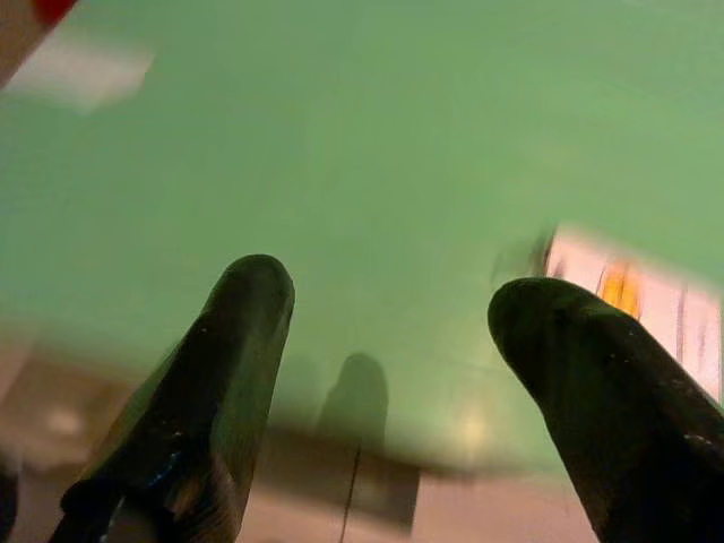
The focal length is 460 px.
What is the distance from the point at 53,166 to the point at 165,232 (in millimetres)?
50

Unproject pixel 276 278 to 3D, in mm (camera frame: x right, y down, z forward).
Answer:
(-17, 3, 92)

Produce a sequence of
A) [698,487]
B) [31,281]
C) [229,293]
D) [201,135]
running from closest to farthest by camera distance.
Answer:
[698,487] → [229,293] → [31,281] → [201,135]

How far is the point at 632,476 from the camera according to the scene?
0.063m

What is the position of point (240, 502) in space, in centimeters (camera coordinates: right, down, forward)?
(-1.9, 3.6, 7.0)

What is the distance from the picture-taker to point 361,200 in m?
0.194

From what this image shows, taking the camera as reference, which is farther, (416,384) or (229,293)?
(416,384)

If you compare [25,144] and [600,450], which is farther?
[25,144]

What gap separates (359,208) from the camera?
0.192 m

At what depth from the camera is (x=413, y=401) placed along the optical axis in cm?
16.1

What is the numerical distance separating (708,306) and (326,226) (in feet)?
0.497

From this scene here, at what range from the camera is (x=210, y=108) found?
0.201m

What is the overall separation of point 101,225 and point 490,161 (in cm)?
16.6

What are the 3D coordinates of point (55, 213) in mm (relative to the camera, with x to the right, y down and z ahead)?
(-112, -19, 167)

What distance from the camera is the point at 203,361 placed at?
6.4 cm

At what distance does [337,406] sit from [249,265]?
8.1 centimetres

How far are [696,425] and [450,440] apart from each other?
10.9 cm

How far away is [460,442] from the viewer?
6.20 inches

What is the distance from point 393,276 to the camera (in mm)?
181

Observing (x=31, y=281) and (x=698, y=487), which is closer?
(x=698, y=487)

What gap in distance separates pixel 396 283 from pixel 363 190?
4.5 centimetres

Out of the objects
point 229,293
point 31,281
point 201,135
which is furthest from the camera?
point 201,135

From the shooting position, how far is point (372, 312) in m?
0.173
